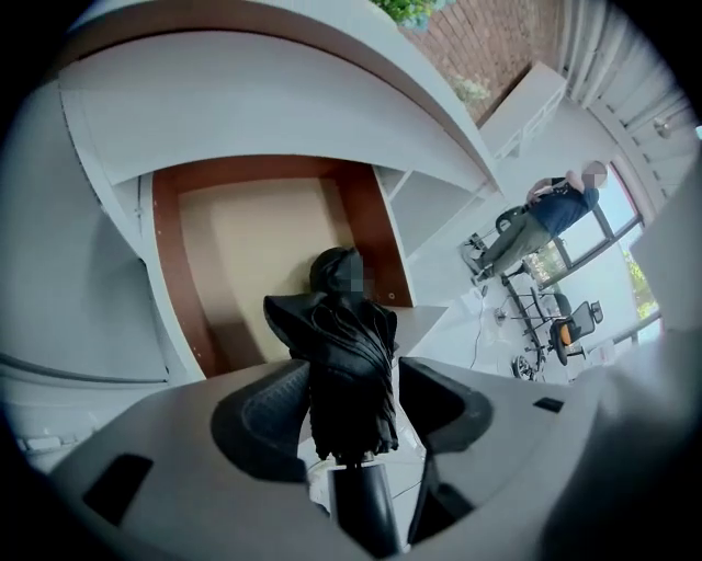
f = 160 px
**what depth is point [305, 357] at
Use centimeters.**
9.1 centimeters

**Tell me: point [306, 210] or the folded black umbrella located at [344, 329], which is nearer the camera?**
the folded black umbrella located at [344, 329]

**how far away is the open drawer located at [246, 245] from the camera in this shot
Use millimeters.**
210 millimeters

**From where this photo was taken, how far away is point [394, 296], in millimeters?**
290 millimeters

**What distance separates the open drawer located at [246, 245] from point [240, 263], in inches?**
1.0 inches

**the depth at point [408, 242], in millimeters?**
809 millimeters

